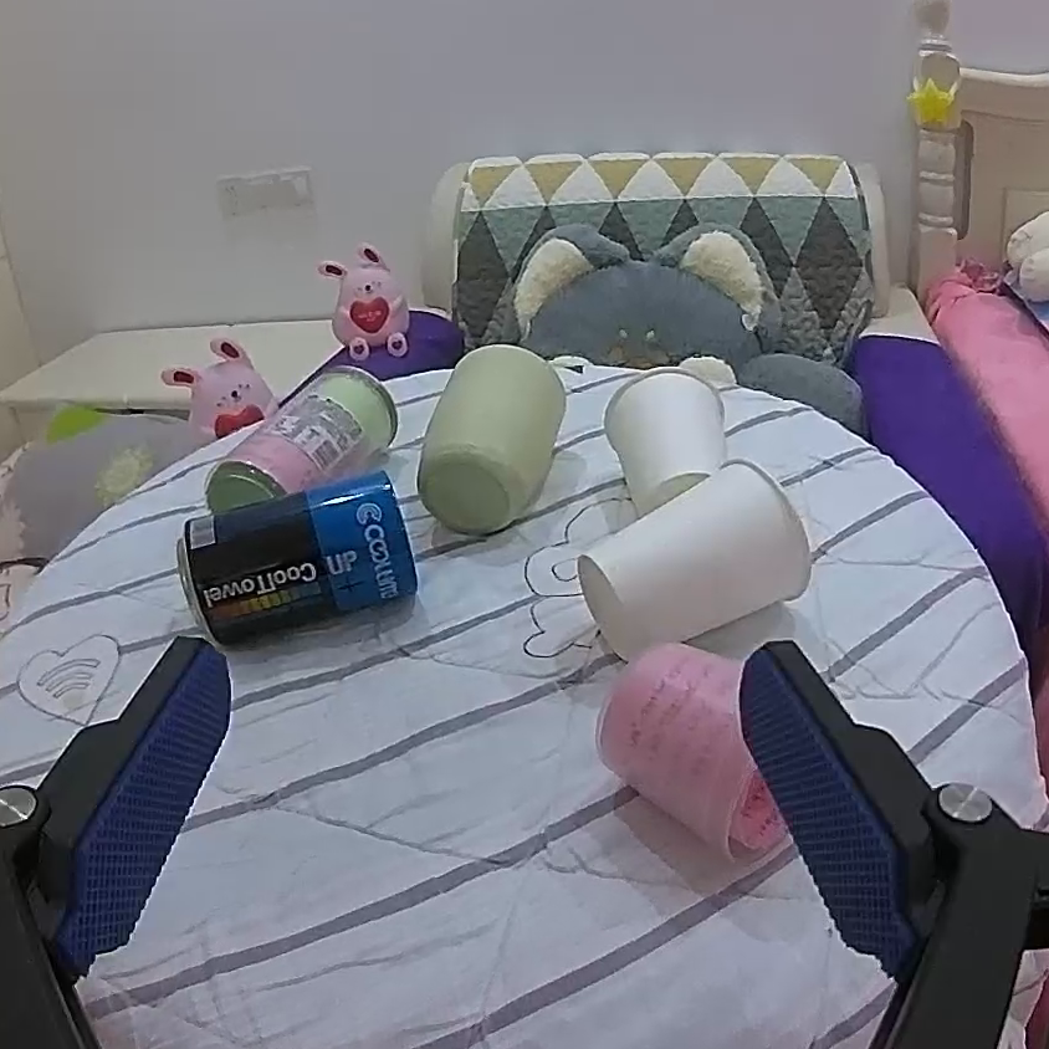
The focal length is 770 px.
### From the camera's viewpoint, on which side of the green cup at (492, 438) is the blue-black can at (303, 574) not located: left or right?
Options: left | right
right

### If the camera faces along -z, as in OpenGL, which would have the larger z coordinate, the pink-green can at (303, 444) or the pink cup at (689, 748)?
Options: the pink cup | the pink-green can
the pink cup

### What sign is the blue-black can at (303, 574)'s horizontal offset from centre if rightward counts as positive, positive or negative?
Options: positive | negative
negative

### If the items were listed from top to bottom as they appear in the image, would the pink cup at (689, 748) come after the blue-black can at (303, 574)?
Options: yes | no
yes

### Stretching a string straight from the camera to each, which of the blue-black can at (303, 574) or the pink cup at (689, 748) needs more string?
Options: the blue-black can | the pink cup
the blue-black can

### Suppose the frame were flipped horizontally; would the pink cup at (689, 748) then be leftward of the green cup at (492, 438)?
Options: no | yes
yes

